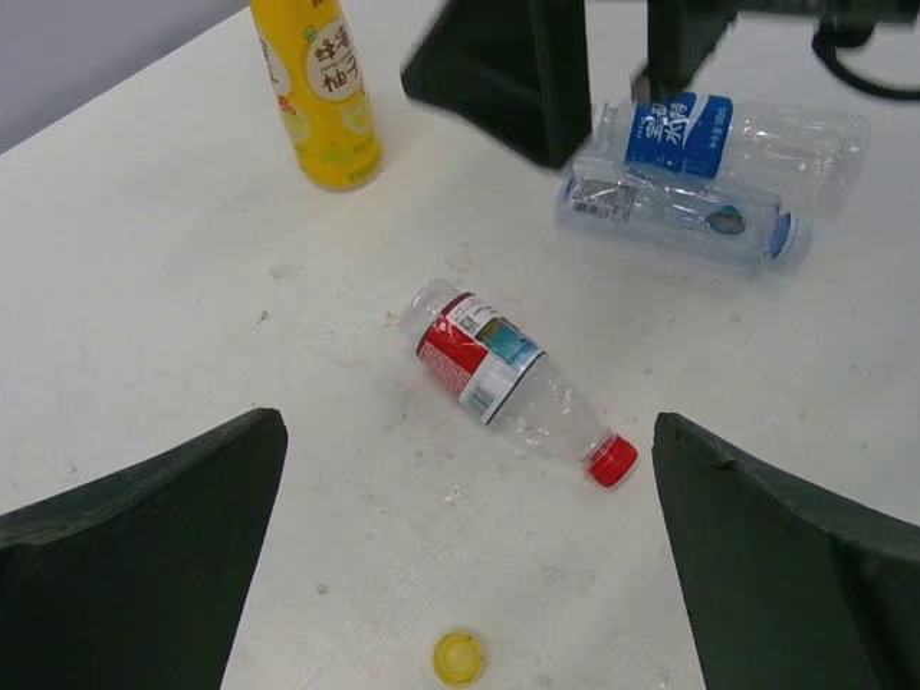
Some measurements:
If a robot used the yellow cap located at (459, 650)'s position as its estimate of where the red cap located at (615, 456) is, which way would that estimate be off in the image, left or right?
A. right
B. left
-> B
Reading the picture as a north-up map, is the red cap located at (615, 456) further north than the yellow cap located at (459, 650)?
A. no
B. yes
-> B
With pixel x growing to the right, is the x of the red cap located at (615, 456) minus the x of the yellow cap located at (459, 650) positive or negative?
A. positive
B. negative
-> A
